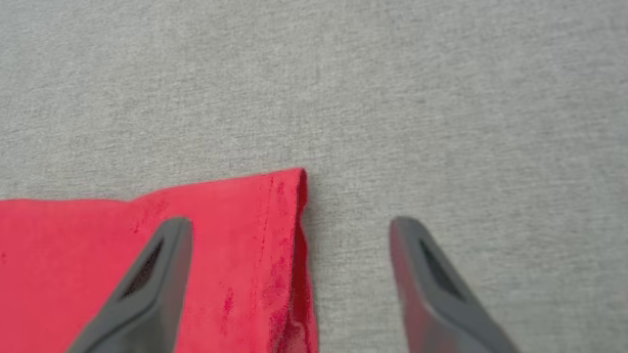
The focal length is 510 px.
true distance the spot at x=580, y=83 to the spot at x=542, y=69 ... 1.6 cm
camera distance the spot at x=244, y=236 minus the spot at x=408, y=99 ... -3.1 cm
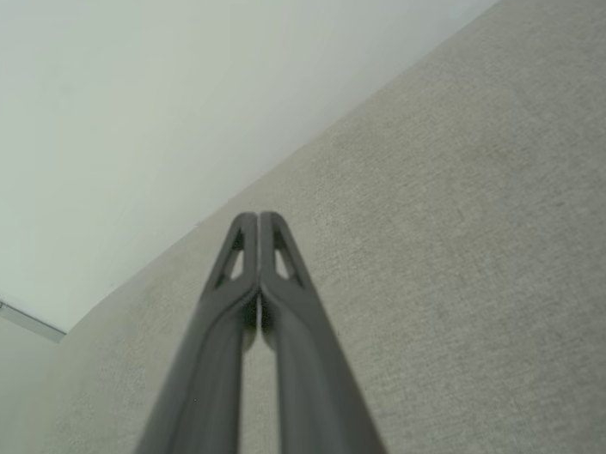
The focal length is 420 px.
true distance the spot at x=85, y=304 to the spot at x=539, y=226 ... 103.9 cm
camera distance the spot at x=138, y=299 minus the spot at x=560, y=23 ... 25.1 cm
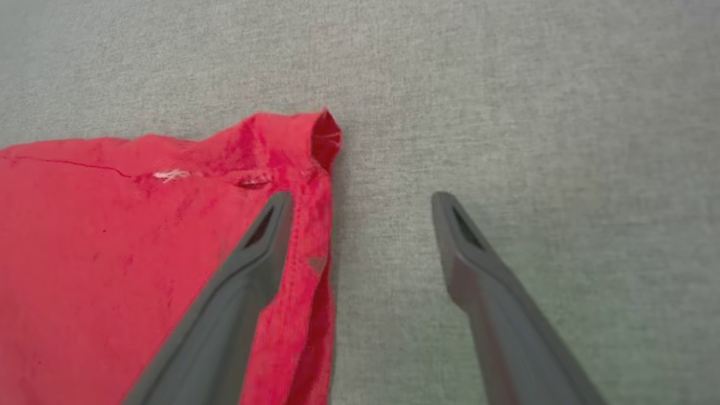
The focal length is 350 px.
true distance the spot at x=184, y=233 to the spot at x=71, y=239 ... 6.9 cm
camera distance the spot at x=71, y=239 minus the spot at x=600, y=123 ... 4.5 cm
